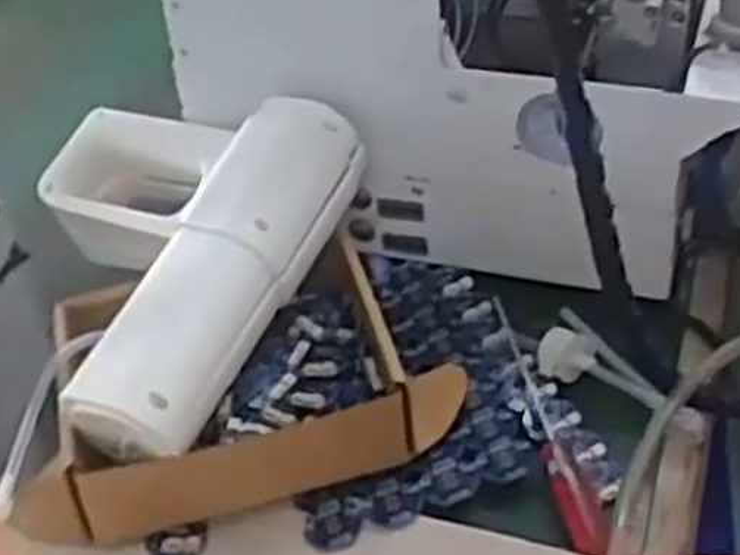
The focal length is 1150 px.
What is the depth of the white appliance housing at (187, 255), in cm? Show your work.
Endpoints: (328, 105), (95, 448)
Real span ≈ 22.1 cm
Span in pixels = √((328 − 95)² + (448 − 105)²) = 415 px
Distance from the camera = focal length × real span ÷ span in pixels = 1150 × 22.1 ÷ 415 = 61.2 cm
